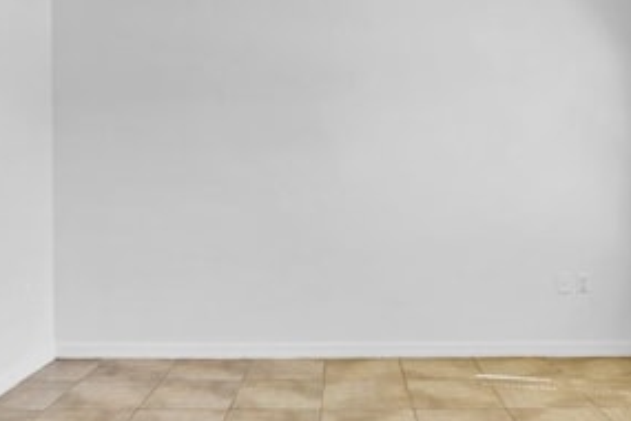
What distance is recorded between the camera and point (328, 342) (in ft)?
14.8

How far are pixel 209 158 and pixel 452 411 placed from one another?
6.83 feet

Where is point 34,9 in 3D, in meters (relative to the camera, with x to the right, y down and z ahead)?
(-1.67, -1.20, 4.24)

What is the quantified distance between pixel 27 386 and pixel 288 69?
236cm

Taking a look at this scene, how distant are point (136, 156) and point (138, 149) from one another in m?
0.04

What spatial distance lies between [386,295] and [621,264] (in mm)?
1453

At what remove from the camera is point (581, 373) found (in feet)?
13.5

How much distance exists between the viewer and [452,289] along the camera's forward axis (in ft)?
14.7

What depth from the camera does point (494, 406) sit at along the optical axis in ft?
11.8

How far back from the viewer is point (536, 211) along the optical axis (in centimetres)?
441

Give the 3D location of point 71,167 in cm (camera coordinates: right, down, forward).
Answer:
(-152, -28, 453)

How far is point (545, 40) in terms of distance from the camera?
434 cm

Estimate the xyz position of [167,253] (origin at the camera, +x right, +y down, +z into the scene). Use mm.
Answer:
(-925, 262, 4539)

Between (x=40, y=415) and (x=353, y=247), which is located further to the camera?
(x=353, y=247)

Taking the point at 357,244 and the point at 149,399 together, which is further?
the point at 357,244

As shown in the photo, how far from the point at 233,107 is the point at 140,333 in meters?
1.53

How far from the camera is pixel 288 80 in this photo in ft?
14.5

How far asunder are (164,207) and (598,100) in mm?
2765

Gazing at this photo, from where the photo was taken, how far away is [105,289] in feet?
15.0

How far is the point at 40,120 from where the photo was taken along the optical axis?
4.36m
